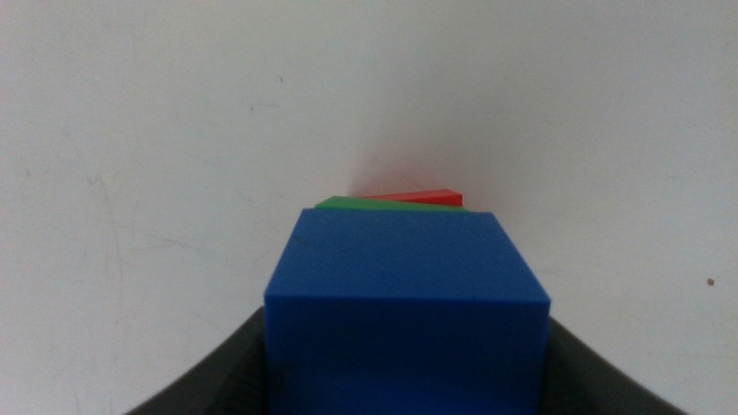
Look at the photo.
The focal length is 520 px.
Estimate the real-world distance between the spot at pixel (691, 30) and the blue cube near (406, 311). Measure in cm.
22.4 cm or so.
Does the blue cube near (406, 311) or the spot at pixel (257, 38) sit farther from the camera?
I'd go with the spot at pixel (257, 38).
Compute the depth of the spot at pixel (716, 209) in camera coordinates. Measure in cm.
24.3 cm from the camera.
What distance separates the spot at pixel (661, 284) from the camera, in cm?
24.6 cm.
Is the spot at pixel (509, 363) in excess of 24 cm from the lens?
No.
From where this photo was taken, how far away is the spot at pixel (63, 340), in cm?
I'd estimate 25.8 cm.
